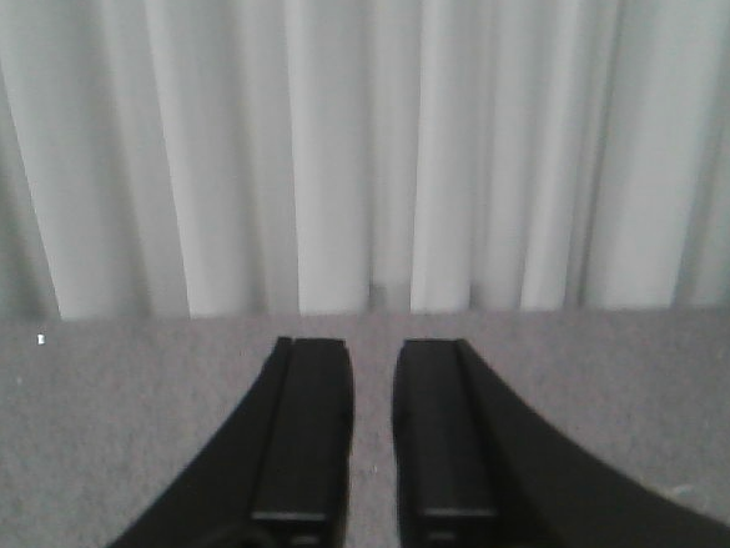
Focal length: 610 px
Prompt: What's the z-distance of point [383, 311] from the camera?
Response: Approximately 72.9 cm.

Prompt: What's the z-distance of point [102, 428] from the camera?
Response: Approximately 57.1 cm.

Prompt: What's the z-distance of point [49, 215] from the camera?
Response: Approximately 67.0 cm.

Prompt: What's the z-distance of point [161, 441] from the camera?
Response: Approximately 55.5 cm.

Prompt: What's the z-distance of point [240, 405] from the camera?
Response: Approximately 9.1 cm.

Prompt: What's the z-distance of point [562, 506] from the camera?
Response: Approximately 6.7 cm.

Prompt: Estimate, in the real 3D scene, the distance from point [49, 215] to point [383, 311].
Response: Roughly 38.3 cm.

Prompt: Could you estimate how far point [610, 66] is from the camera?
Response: The camera is 61.2 cm from point [610, 66].

